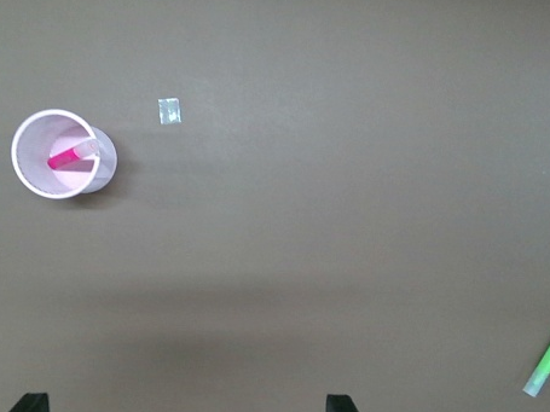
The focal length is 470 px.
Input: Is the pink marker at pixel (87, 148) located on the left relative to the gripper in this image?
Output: Yes
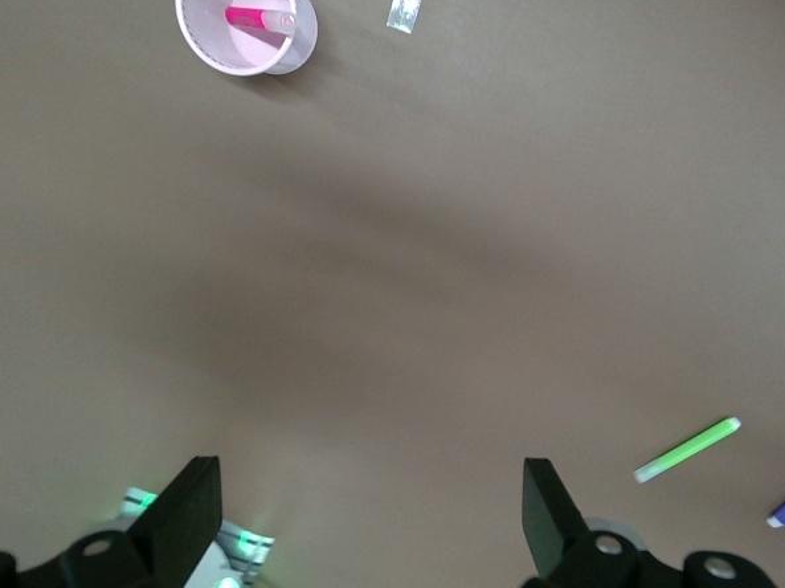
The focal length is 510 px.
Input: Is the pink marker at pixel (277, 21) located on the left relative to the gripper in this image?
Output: Yes
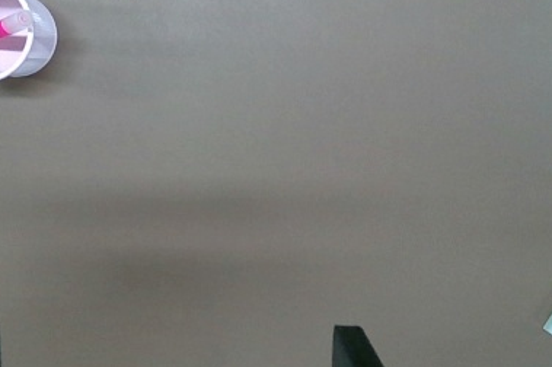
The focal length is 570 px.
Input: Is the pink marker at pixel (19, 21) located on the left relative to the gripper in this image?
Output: Yes
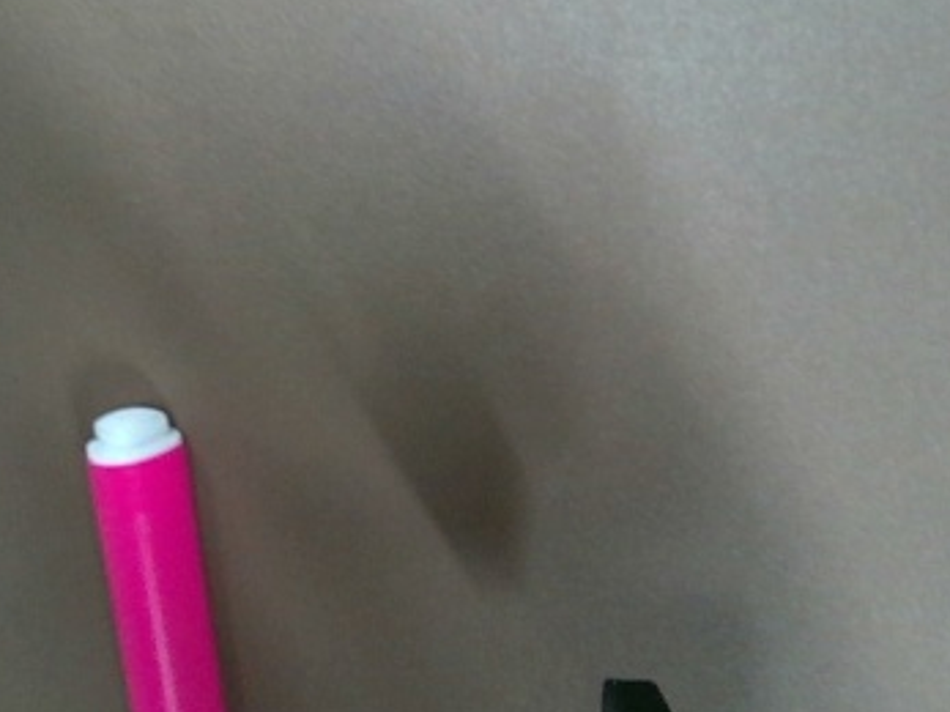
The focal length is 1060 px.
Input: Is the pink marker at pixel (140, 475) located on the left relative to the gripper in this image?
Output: Yes
